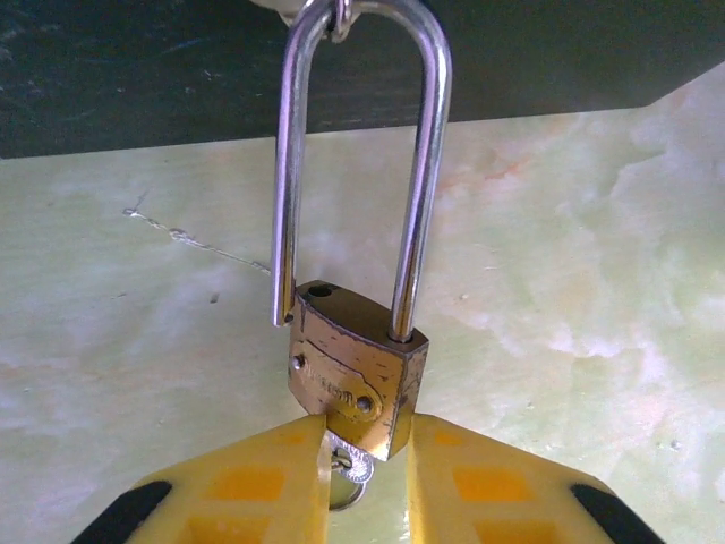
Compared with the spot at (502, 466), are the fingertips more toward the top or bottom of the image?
Top.
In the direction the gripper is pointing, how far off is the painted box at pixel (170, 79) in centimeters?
1.7 cm.
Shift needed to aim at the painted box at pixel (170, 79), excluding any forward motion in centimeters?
Left 3.6 cm, up 6.4 cm.
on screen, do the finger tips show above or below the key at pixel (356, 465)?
Above.
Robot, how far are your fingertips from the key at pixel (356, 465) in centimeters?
1.3 cm.
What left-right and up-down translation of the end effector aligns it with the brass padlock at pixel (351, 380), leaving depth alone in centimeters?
Left 0.3 cm, up 1.3 cm.
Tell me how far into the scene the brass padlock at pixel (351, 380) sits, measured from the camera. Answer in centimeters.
8.4 cm.
